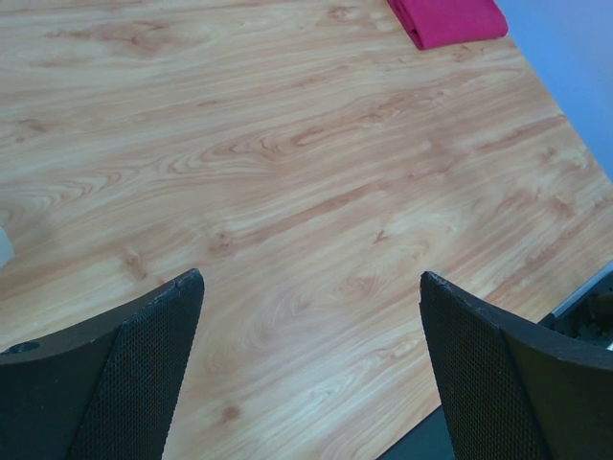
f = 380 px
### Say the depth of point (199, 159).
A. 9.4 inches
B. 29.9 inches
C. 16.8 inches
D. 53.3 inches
C

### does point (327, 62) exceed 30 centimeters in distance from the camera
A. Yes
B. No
A

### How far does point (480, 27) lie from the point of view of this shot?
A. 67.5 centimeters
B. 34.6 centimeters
A

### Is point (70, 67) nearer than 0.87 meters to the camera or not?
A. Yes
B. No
A

